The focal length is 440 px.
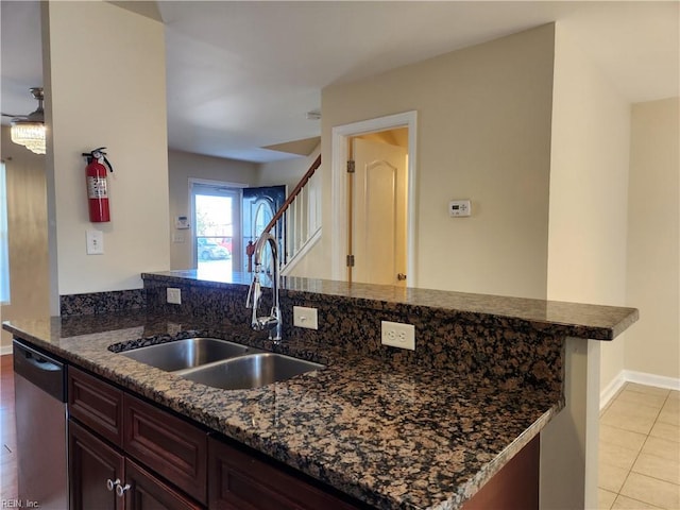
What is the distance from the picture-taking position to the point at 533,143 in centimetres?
252

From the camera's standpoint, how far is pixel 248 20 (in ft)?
7.91

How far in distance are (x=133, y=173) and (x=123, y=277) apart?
0.55 m

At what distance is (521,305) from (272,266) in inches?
32.9

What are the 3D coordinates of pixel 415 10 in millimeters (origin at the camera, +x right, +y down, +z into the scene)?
(397, -1279, 2299)

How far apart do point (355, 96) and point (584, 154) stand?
1690mm

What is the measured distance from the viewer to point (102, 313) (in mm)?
2195

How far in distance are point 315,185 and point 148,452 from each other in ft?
11.8

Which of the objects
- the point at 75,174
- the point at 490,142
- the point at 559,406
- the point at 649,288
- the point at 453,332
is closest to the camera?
the point at 559,406

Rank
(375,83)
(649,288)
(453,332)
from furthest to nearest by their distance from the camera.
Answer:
(649,288), (375,83), (453,332)

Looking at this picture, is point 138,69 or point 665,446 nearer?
point 138,69

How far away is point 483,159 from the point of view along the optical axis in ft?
8.95

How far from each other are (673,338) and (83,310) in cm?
454

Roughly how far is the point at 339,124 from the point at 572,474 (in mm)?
2976

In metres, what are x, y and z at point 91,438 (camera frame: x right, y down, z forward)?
(-0.79, 0.59, 1.41)

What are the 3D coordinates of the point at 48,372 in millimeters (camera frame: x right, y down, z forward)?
(-1060, 427, 1600)

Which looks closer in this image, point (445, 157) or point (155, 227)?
point (155, 227)

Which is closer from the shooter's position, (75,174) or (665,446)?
(75,174)

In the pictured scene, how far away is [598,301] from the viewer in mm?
3385

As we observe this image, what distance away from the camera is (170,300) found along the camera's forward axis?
225 cm

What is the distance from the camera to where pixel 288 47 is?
2764 mm

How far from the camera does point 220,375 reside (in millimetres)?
1497

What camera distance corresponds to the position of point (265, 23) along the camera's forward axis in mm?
2453
